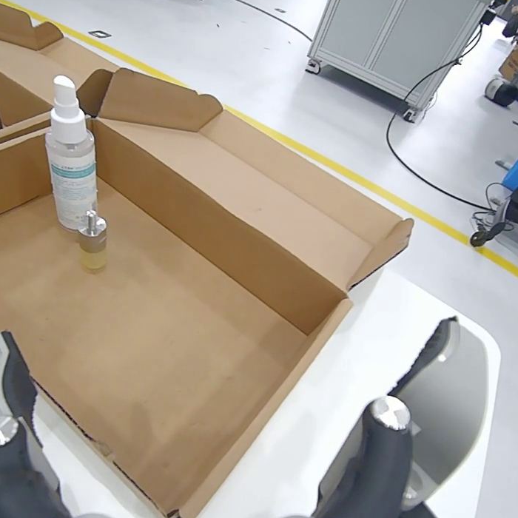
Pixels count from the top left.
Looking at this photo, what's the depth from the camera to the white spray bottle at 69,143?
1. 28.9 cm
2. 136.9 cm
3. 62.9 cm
1.
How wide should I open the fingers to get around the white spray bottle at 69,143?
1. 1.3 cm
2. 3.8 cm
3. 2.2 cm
2.
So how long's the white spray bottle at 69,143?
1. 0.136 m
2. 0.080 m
1.
